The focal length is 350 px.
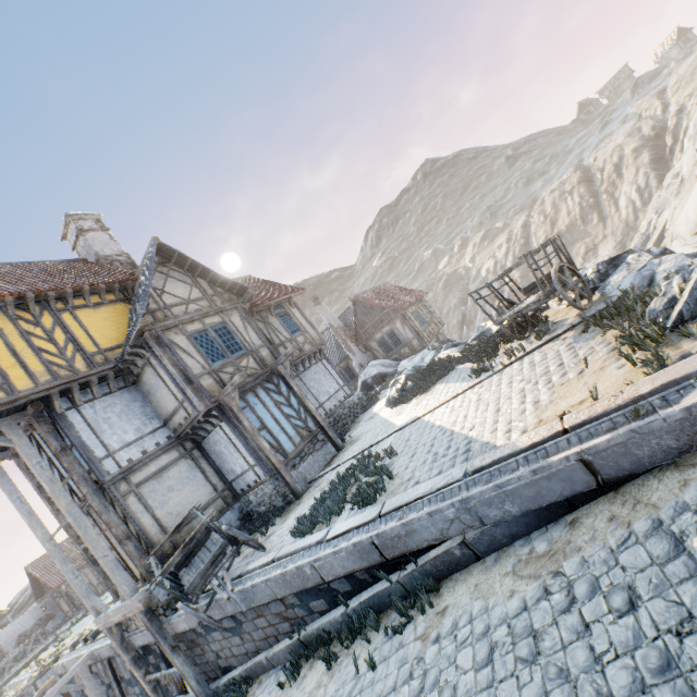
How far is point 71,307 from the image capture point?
11.4 meters

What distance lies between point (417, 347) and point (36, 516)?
20.6 m

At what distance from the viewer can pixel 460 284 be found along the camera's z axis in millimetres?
59531

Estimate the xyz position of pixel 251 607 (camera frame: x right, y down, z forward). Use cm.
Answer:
(-200, 530, 714)

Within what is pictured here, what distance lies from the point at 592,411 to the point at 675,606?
1904 mm

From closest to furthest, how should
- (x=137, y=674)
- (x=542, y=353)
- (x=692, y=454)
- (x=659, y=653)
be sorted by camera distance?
(x=659, y=653) < (x=692, y=454) < (x=542, y=353) < (x=137, y=674)

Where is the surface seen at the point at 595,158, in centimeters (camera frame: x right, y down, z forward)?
(3468, -2672, 4900)

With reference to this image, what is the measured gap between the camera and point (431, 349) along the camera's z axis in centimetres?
1789

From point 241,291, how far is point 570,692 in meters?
13.9

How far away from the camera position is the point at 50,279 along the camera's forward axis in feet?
39.5

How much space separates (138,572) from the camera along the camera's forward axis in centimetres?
1059

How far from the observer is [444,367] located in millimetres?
11836

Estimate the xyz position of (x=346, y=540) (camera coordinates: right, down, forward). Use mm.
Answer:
(-27, 3199, 5801)

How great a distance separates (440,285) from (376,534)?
6359 centimetres

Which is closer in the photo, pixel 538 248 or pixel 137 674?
pixel 538 248

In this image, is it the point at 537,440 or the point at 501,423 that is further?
the point at 501,423

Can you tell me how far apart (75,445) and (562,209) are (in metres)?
56.6

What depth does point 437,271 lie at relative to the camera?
72938 mm

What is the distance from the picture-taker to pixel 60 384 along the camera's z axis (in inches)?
392

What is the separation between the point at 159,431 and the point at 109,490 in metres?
2.26

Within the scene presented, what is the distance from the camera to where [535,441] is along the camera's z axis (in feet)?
13.9

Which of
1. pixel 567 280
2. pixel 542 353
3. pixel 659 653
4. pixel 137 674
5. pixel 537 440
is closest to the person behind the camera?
pixel 659 653

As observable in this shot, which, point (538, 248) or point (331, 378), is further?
point (331, 378)
